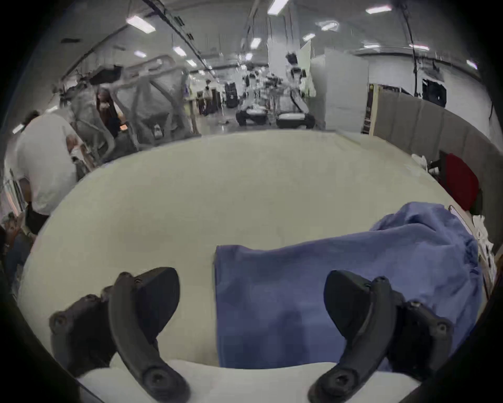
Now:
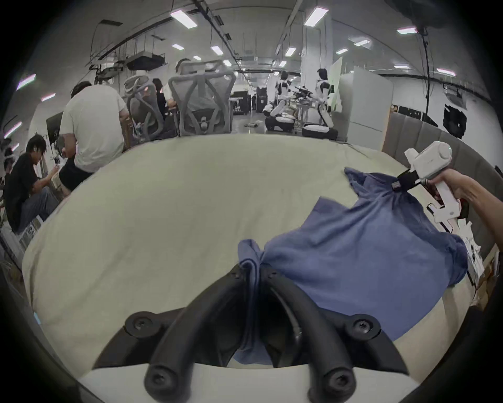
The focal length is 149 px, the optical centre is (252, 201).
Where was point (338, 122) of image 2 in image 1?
[313, 107]
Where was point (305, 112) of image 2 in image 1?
[277, 101]
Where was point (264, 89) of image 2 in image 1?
[232, 84]
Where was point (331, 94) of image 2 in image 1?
[303, 78]
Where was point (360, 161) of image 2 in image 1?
[363, 156]
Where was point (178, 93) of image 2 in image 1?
[123, 102]
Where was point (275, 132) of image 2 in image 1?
[246, 127]
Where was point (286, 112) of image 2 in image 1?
[258, 103]
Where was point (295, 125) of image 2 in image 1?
[269, 115]
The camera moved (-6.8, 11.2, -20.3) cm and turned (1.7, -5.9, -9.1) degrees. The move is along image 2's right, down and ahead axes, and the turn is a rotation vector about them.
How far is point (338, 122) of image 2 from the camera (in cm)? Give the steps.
Match in image 1: (313, 107)
Lens distortion: too large to triangulate
Estimated depth: about 272.2 cm
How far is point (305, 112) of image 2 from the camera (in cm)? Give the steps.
Match in image 1: (277, 101)
Lens distortion: too large to triangulate
Estimated depth: about 311.2 cm
